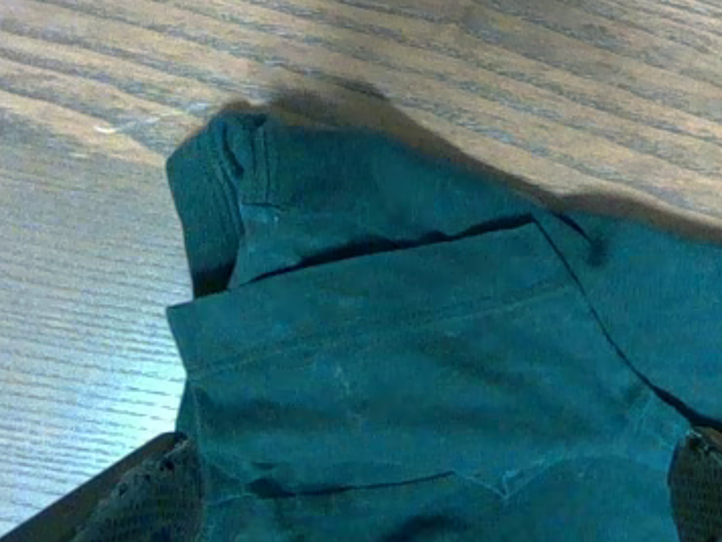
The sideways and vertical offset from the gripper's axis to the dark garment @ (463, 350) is 0.9 centimetres right and 7.2 centimetres down.
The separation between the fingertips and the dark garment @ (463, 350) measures 14.6 centimetres.
